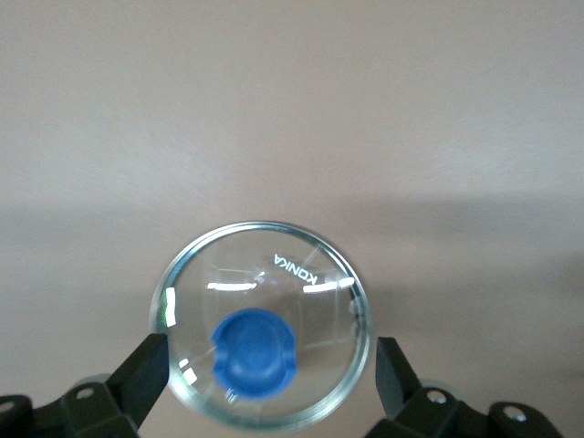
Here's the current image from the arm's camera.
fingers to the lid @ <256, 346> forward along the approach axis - 7 centimetres
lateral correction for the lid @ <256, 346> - Left
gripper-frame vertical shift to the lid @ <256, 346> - Down: 3 centimetres
